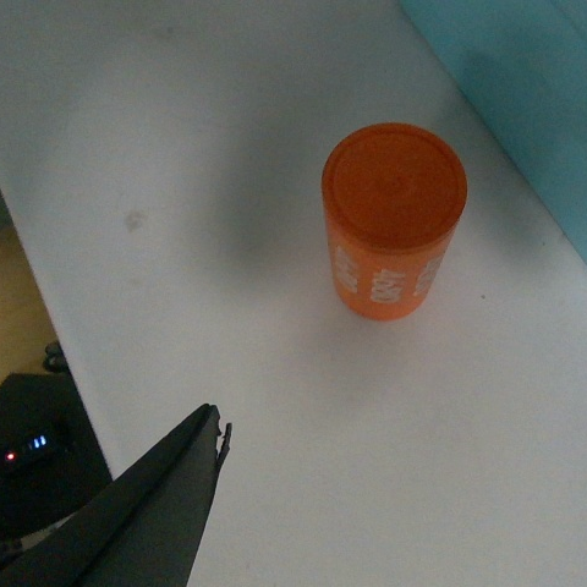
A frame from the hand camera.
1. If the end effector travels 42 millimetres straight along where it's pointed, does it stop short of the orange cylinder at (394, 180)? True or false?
True
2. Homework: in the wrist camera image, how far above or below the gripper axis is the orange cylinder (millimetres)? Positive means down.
-26
